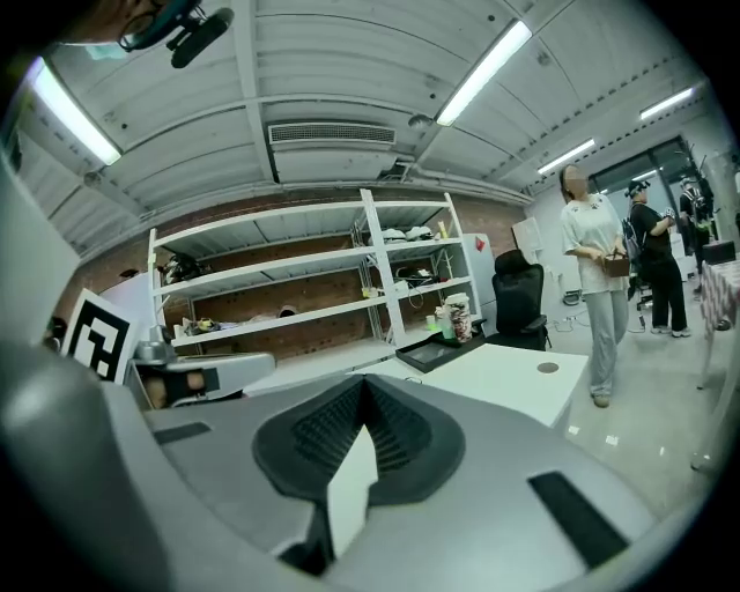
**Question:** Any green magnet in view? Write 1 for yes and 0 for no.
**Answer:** 0

